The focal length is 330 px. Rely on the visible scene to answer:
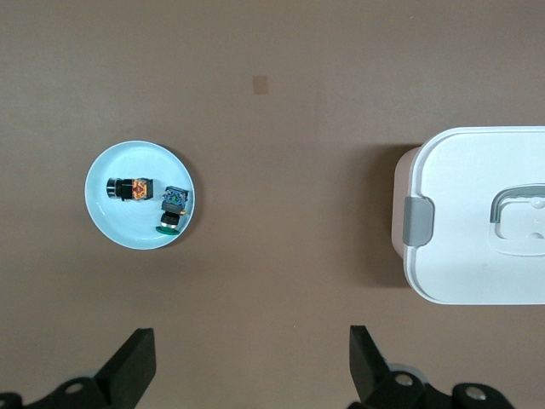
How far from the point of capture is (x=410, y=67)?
0.540 m

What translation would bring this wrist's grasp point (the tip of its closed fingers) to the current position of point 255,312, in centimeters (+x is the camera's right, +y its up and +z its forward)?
(-2.5, -13.0, 44.5)

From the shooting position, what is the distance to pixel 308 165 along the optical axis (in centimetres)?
56.6

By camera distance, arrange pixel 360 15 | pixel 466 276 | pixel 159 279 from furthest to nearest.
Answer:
pixel 159 279 → pixel 360 15 → pixel 466 276

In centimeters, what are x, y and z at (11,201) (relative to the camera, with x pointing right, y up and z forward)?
(-46.3, 1.2, 57.4)

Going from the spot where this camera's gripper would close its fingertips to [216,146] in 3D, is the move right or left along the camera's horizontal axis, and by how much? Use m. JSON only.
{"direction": "left", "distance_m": 0.089}

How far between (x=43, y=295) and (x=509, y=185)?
0.773m

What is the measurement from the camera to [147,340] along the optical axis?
0.142m

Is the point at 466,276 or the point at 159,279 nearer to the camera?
the point at 466,276

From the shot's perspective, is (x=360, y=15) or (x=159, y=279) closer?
(x=360, y=15)

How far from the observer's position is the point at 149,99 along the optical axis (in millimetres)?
546

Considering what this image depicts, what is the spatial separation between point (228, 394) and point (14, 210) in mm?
516

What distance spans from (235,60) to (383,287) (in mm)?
471

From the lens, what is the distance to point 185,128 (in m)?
0.555

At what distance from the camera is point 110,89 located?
54.4cm

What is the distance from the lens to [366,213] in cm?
57.9

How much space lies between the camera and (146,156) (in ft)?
1.834

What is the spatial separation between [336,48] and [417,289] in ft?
1.284

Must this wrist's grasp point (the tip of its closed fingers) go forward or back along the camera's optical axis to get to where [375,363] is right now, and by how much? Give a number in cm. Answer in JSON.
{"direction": "back", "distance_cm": 4.9}

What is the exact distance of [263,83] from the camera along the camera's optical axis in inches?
21.36

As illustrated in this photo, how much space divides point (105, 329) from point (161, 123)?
0.396 m

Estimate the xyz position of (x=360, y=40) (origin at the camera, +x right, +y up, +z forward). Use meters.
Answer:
(0.139, 0.272, 0.532)

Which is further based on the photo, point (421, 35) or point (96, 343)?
point (96, 343)

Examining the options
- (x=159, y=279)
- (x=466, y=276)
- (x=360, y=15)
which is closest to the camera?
(x=466, y=276)

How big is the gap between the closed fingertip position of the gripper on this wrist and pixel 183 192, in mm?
420

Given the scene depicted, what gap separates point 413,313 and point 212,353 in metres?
0.384

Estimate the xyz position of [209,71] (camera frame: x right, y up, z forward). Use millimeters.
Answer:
(-107, 225, 539)
